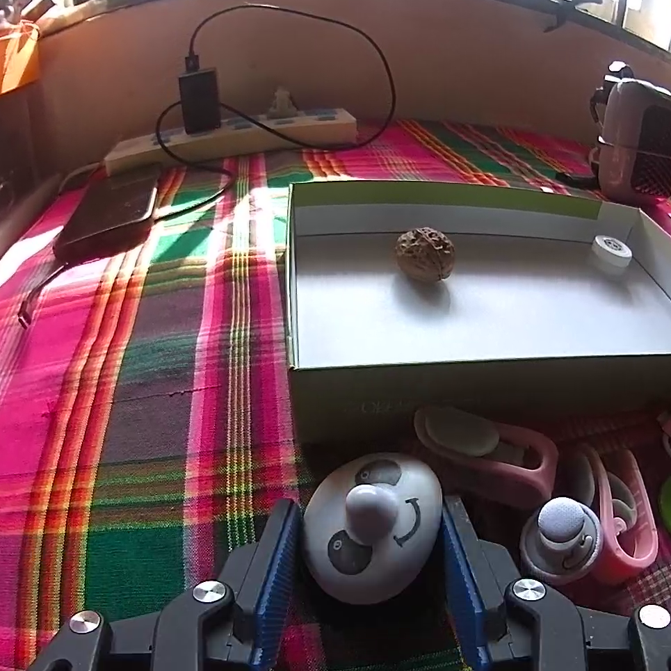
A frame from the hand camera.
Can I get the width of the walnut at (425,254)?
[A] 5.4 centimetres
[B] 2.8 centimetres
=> [B] 2.8 centimetres
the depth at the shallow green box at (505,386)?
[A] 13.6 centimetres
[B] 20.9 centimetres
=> [A] 13.6 centimetres
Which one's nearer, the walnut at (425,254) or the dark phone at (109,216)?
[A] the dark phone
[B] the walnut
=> [B] the walnut
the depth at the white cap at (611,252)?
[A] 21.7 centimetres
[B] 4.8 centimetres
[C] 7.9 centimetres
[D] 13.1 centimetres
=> [A] 21.7 centimetres
